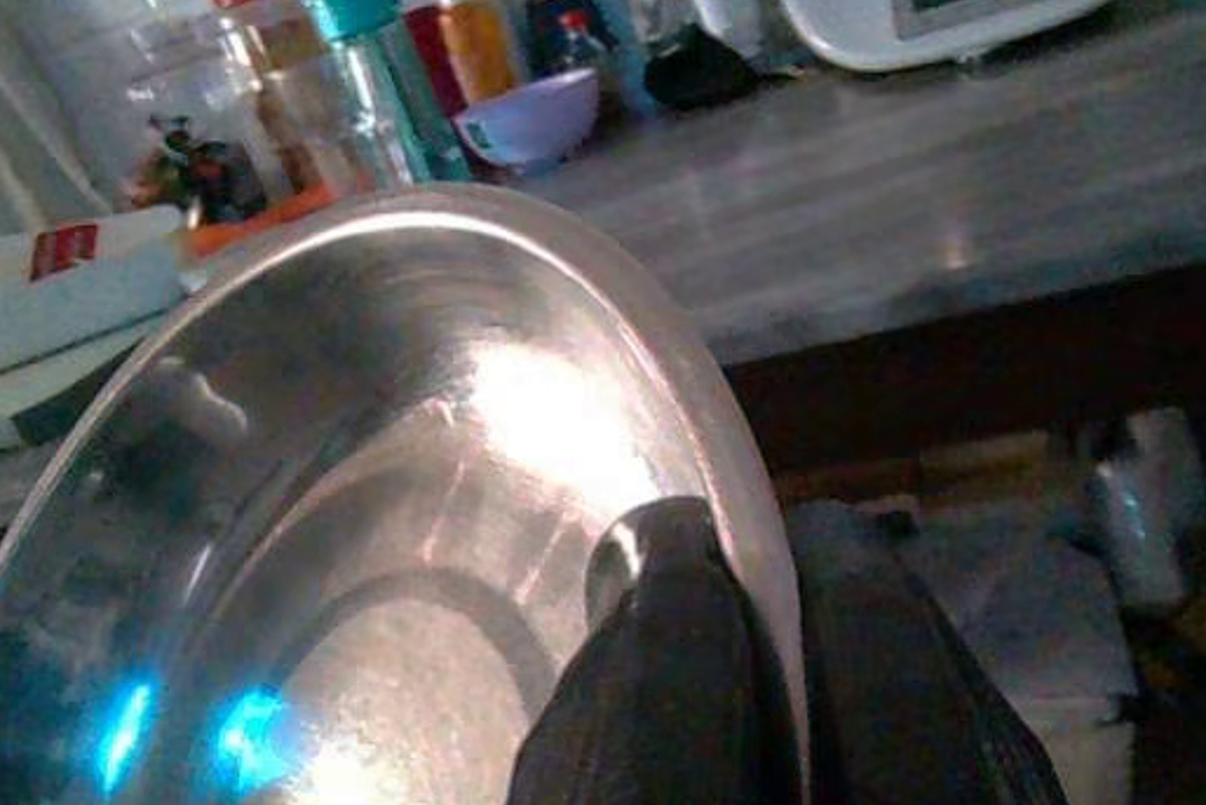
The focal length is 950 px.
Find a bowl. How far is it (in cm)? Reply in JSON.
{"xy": [524, 130], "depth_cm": 82.3}
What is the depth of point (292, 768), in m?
0.160
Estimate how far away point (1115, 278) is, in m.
0.354
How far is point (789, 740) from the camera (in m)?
0.072
